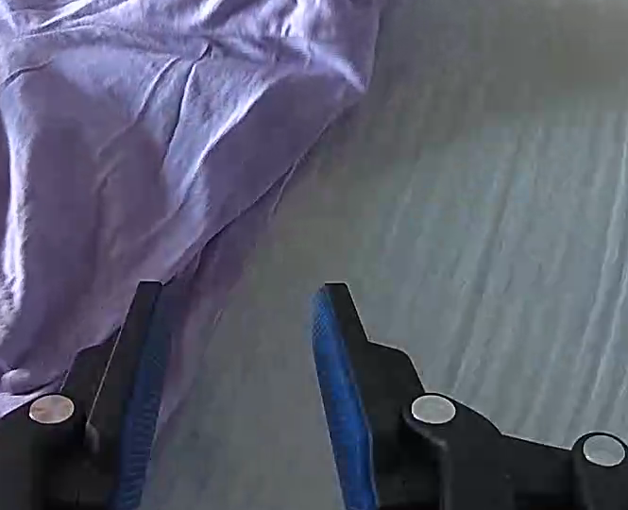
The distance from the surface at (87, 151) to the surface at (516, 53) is 149 millimeters.
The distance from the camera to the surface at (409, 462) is 80 millimeters.
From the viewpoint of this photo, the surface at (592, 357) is 161 millimeters away.
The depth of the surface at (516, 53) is 182 millimeters.
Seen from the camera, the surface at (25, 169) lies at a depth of 175 millimeters.
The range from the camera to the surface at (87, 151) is 180 millimeters.
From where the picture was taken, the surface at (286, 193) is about 183 millimeters away.
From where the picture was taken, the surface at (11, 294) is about 170 millimeters away.
